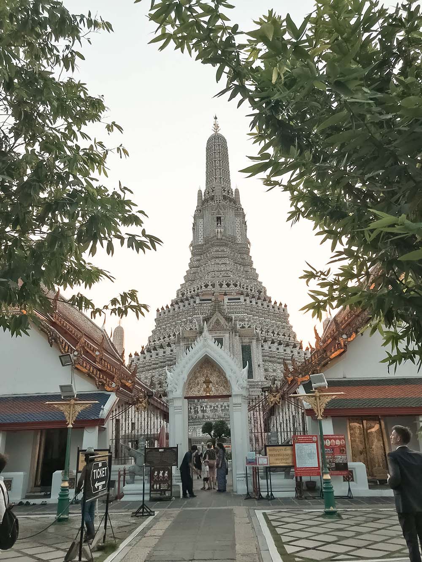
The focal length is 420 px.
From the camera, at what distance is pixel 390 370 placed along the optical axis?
42.5 feet

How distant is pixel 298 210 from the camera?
4652 mm

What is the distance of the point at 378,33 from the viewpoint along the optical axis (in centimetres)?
351

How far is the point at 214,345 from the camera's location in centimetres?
1280

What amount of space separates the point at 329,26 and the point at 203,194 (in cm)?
5593

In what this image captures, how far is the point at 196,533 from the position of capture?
6766 mm

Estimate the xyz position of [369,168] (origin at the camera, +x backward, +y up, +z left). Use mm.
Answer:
(-3203, 864, -1220)

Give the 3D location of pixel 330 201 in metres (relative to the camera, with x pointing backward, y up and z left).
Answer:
(-4.43, 0.85, -1.28)

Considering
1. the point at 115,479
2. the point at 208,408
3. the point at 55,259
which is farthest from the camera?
the point at 208,408

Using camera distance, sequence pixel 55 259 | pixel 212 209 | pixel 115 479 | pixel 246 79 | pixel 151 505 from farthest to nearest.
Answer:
pixel 212 209, pixel 115 479, pixel 151 505, pixel 55 259, pixel 246 79

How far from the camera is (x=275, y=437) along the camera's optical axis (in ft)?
42.8

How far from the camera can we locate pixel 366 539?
618 cm

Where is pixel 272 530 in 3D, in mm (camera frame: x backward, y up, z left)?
(-6891, -4131, -1024)

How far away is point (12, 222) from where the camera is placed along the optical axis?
5.55 m

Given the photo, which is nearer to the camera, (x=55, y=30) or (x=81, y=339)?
(x=55, y=30)

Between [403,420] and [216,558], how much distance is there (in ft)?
30.4

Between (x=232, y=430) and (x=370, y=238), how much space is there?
10321mm

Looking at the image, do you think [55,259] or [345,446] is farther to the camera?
[345,446]

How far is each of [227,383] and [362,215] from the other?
32.1 feet

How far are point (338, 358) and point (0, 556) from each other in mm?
10151

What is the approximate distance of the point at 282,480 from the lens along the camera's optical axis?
37.1 ft

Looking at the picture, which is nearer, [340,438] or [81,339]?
[340,438]

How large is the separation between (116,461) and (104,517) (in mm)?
9011
